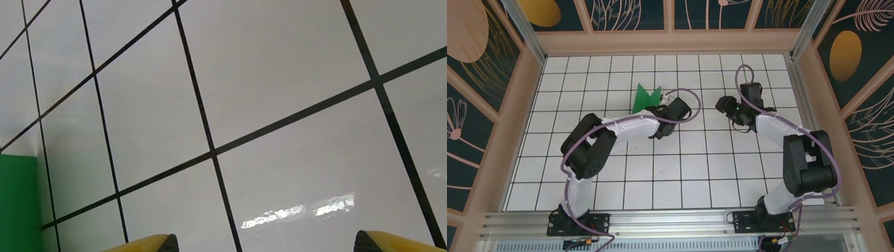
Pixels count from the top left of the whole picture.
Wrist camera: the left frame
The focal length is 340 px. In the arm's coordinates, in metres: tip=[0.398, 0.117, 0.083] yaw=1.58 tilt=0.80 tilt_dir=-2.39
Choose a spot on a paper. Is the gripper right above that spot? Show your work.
Paper: at (11, 216)
Where the gripper would land: (355, 213)
Gap right in the picture ≈ -0.301 m
Gap up in the picture ≈ -0.024 m
Picture right, in the arm's axes = (cos(yaw), sin(yaw)) = (cos(1.58), sin(1.58)) = (-0.009, 1.000)
Picture up, in the arm's axes = (-sin(yaw), cos(yaw)) = (-1.000, -0.009)
Move = gap right * picture right + gap up * picture up = -0.301 * (-0.009, 1.000) + (-0.024) * (-1.000, -0.009) = (0.027, -0.301) m
Target = tip + move = (0.398, 0.117) + (0.027, -0.301) = (0.425, -0.184) m
Length of the move = sqrt(0.027^2 + (-0.301)^2) = 0.302 m
Lined up (within 0.02 m)? 0.302 >= 0.02, so no
